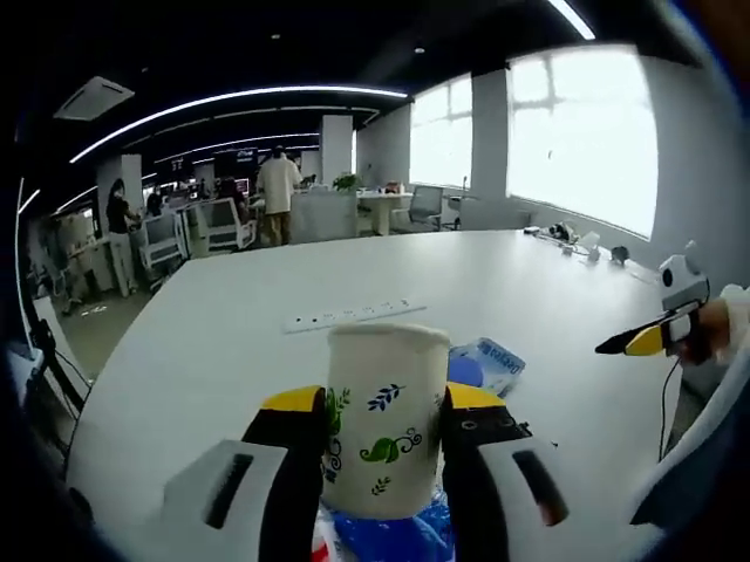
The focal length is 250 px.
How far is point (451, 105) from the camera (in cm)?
298.8
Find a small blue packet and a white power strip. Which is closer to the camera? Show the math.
Small blue packet: pixel (500, 368), depth ≈ 32.6 cm
White power strip: pixel (302, 322), depth ≈ 46.5 cm
Compare the depths: 32.6 < 46.5
Answer: small blue packet
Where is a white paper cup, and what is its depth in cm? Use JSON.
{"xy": [389, 368], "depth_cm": 8.0}
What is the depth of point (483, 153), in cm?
263.3
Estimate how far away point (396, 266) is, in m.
0.753
